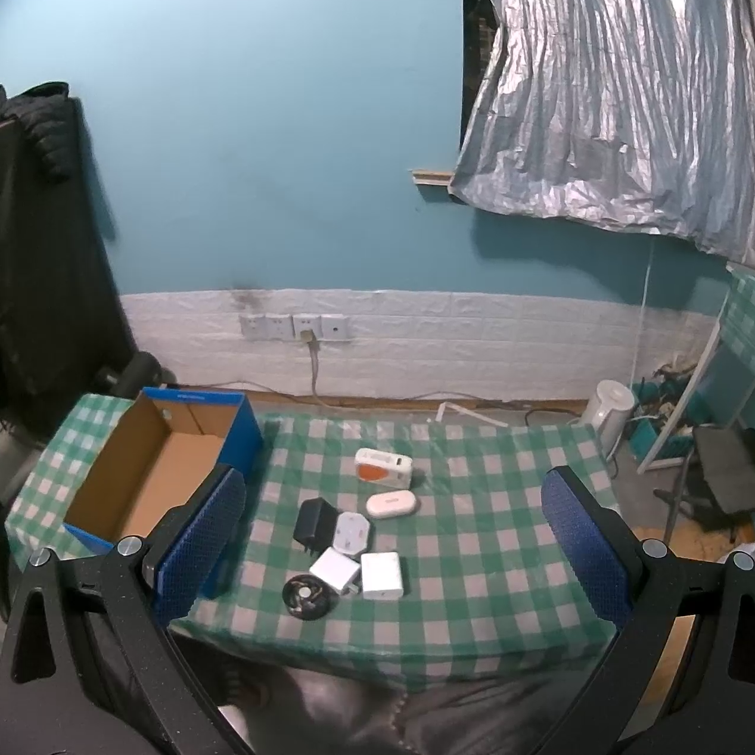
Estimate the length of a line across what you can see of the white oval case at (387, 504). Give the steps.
Actual size: about 8.0 cm
Endpoints: (365, 508), (418, 500)
Size in the image = sqrt((418 - 365)^2 + (508 - 500)^2) = 54 px
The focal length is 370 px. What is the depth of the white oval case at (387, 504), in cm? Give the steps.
Depth = focal length * actual size / size in the image = 370 * 8.0 / 54 = 54.8 cm
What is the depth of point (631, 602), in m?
0.055
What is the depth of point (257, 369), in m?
1.183
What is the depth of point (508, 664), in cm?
33.3
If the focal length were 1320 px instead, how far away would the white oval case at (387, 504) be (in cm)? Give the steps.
Depth = focal length * actual size / size in the image = 1320 * 8.0 / 54 = 195.6 cm
